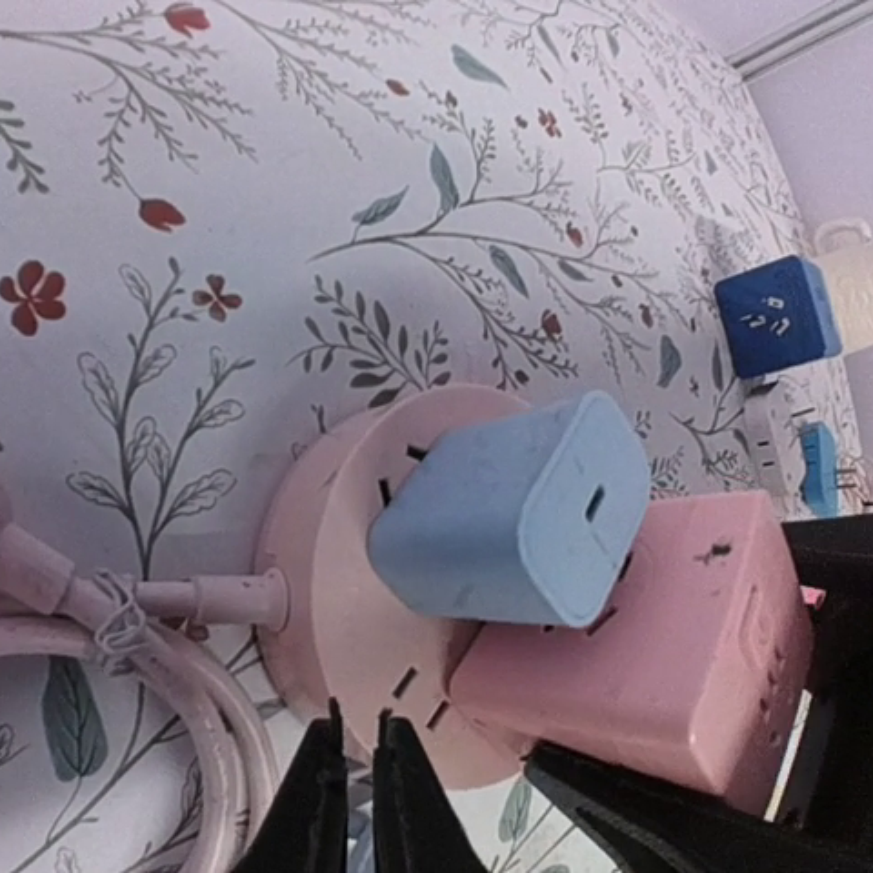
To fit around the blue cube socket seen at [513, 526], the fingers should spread 49 mm.
